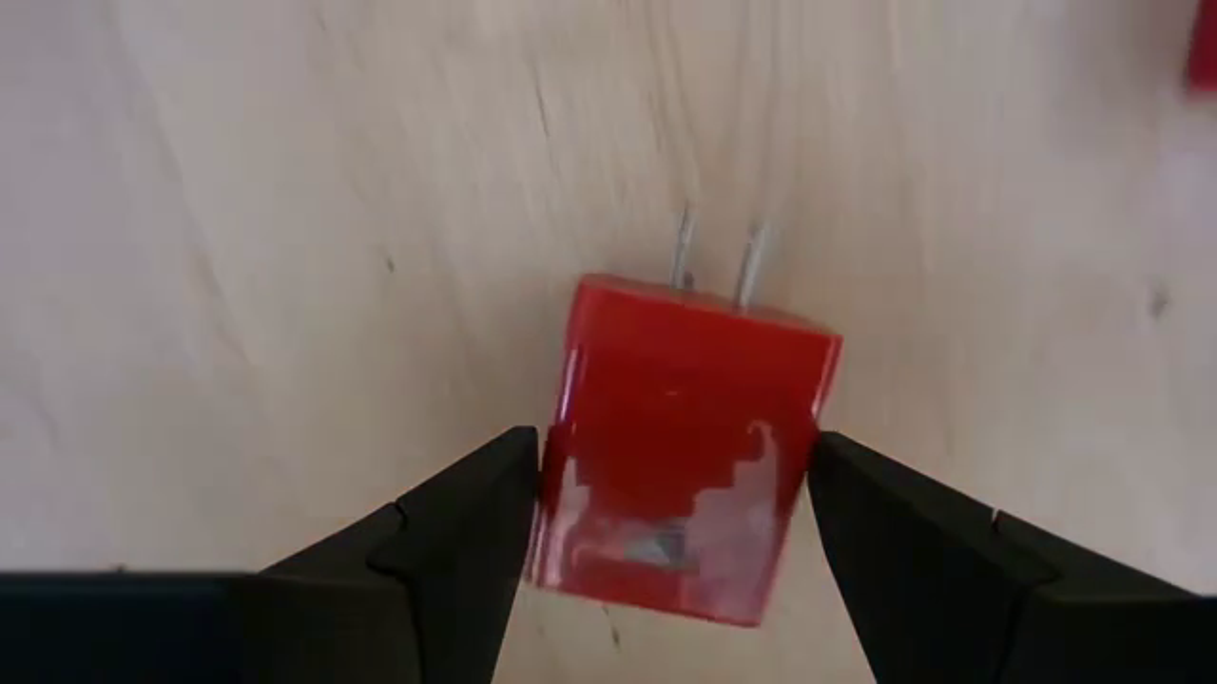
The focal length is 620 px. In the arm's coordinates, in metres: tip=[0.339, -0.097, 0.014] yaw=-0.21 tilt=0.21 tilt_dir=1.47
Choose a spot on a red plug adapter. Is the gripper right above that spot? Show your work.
Red plug adapter: at (698, 371)
Spot straight below the gripper: (671, 455)
Error right in the picture ≈ 0.004 m
Error up in the picture ≈ 0.017 m
Picture right, in the arm's axes = (cos(yaw), sin(yaw)) = (cos(-0.21), sin(-0.21)) = (0.978, -0.208)
Picture up, in the arm's axes = (-sin(yaw), cos(yaw)) = (0.208, 0.978)
Move = error right · picture right + error up · picture up = 0.004 · (0.978, -0.208) + 0.017 · (0.208, 0.978) = (0.007, 0.016) m
New position = tip + move = (0.339, -0.097) + (0.007, 0.016) = (0.346, -0.081) m
Distance to move = √(0.007² + 0.016²) = 0.017 m
Lined up (within 0.02 m)? 0.017 < 0.02, so yes
